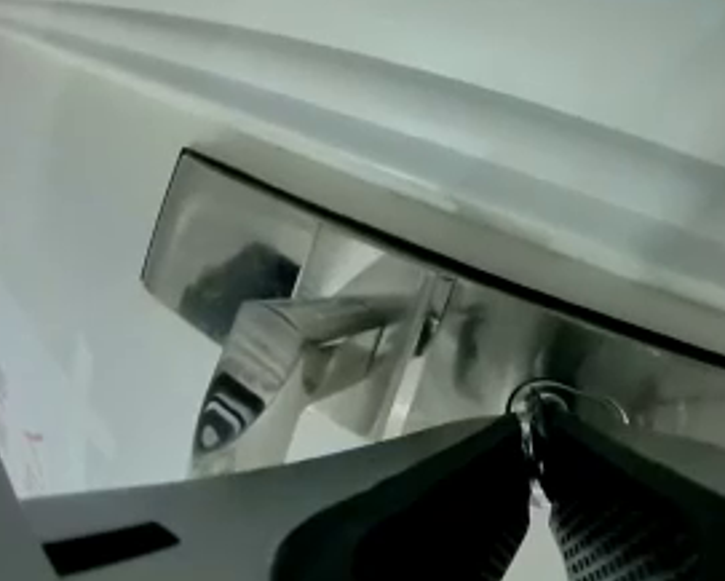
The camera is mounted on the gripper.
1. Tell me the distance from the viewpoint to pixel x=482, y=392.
13.4 centimeters
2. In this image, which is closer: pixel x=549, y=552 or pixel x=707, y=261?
pixel x=707, y=261
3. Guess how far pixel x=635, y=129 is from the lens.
8.2 centimeters
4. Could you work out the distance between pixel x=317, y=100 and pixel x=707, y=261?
13.7 centimeters
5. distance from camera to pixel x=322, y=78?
13.4 centimeters
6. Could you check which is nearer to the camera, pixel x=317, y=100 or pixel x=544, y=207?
pixel x=544, y=207
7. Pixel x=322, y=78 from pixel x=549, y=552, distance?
19.3 centimeters
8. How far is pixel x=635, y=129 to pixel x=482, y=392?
9.8 centimeters
